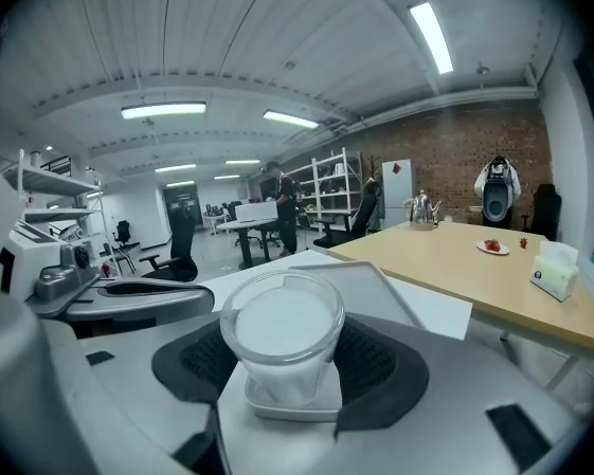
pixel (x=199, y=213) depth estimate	5.51 m
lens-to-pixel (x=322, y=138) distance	3.76 m
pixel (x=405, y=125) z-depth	2.42 m
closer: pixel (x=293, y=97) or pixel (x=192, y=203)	Pixel (x=293, y=97)
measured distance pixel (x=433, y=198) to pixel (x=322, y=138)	2.95 m
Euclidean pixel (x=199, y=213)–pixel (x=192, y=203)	0.46 m
